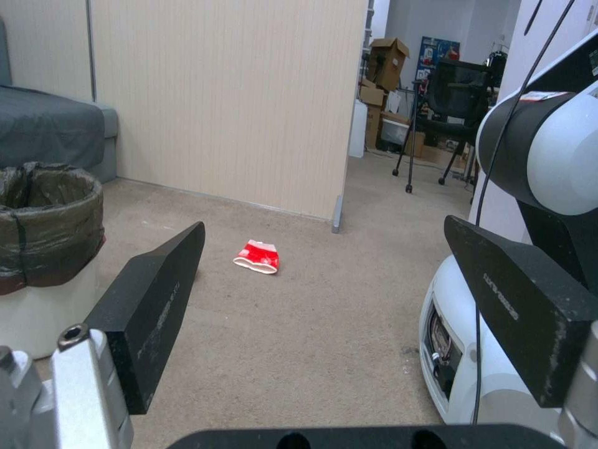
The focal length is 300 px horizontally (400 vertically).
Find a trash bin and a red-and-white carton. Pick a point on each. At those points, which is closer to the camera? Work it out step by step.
Trash bin: at (43, 244), depth ≈ 57.5 cm
Red-and-white carton: at (256, 257), depth ≈ 110.9 cm
Compare the depths: 57.5 < 110.9
Answer: trash bin
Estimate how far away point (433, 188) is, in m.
2.667
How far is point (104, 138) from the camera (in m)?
1.465
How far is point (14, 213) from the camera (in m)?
0.541
